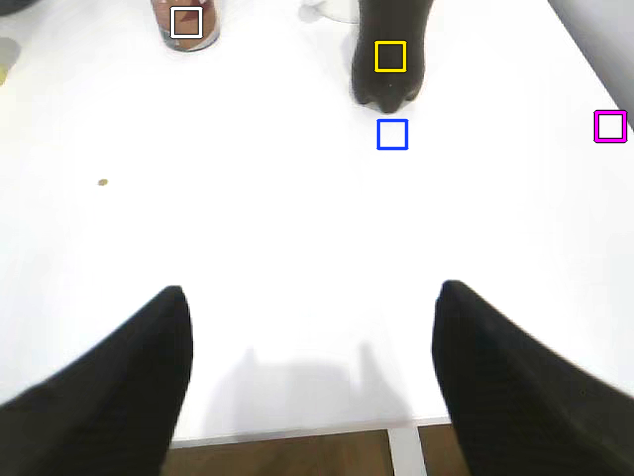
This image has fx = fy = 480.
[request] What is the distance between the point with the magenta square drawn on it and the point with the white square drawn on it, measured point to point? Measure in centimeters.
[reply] 35.0
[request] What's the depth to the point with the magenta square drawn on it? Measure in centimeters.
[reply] 37.1
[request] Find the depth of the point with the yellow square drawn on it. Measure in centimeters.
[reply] 33.5
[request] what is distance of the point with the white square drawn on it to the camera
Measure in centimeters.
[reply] 41.7
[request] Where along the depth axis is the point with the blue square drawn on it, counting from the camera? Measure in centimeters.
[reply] 36.7
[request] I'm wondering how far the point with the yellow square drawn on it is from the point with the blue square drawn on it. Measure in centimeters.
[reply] 5.8
